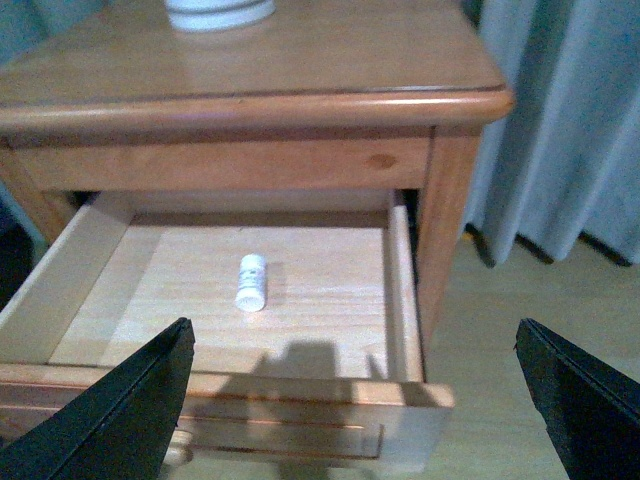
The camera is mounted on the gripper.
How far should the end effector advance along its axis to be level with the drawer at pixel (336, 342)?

around 210 mm

